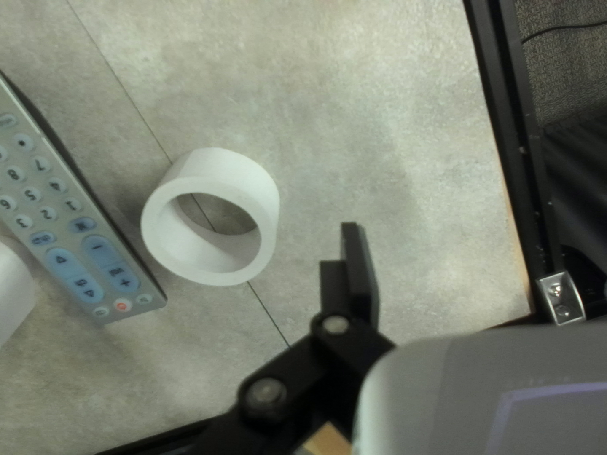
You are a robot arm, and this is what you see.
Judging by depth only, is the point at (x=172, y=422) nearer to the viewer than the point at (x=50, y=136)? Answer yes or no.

No

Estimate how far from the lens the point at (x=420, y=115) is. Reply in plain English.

The camera is separated from the point at (x=420, y=115) by 23.7cm.

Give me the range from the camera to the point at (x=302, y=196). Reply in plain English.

Looking through the camera, the point at (x=302, y=196) is about 26.0cm away.

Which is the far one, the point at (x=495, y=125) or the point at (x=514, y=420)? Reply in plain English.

In this photo, of the point at (x=495, y=125) and the point at (x=514, y=420), the more distant one is the point at (x=495, y=125).

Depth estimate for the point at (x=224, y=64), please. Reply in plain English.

The depth of the point at (x=224, y=64) is 22.6cm.

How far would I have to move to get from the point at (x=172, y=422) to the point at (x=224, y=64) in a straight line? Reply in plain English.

Taking depth into account, the point at (x=172, y=422) and the point at (x=224, y=64) are 27.3cm apart.

